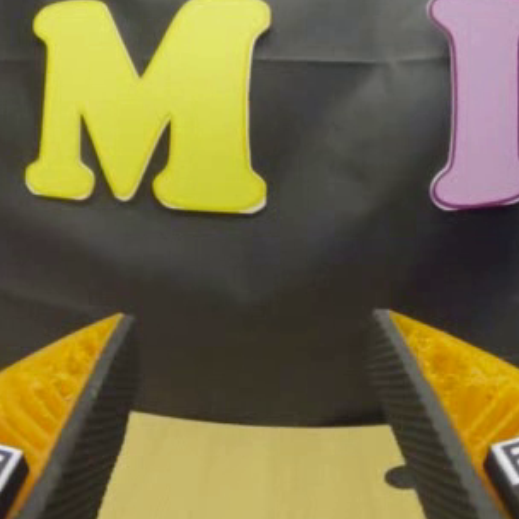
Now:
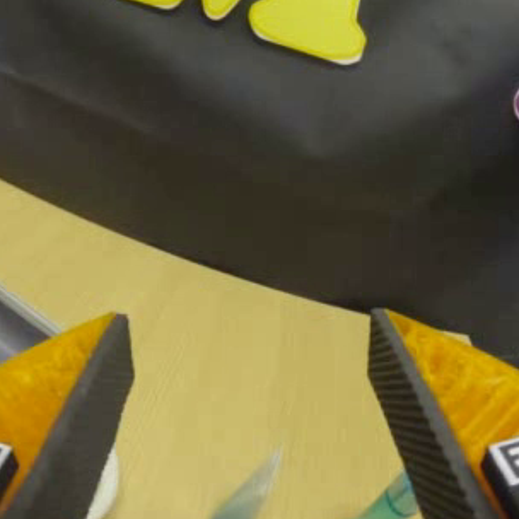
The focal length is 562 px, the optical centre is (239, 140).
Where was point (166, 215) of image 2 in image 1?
[143, 382]
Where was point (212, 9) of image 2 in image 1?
[120, 191]
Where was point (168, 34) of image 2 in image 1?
[90, 222]
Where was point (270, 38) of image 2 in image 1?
[178, 206]
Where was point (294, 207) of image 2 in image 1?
[256, 352]
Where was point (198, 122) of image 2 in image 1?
[143, 293]
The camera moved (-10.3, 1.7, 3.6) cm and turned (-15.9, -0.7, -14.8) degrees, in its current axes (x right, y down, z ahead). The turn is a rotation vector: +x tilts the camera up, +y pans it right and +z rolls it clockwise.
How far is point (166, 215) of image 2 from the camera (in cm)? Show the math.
Match in image 1: (143, 382)
Lens distortion: too large to triangulate
Estimated depth ≈ 82.2 cm
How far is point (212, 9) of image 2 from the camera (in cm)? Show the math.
Match in image 1: (120, 191)
Lens distortion: too large to triangulate
Estimated depth ≈ 74.0 cm
